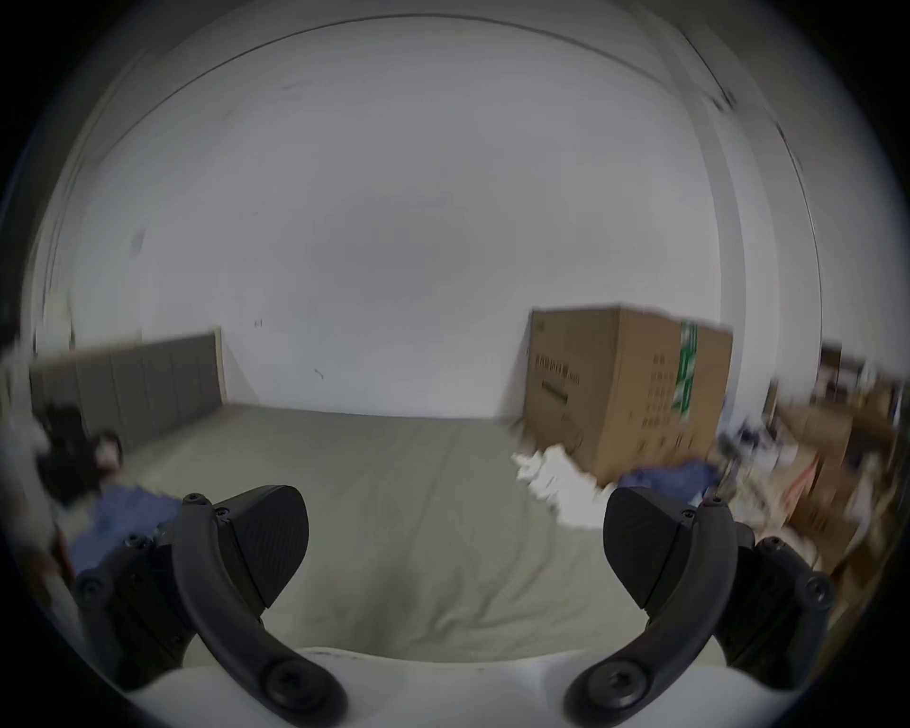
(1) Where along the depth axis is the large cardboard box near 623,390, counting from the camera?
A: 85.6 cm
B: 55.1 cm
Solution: B
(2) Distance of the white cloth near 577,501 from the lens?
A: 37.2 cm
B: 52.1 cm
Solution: B
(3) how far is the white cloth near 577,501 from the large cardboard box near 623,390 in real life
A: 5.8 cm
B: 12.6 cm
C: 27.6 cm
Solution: C
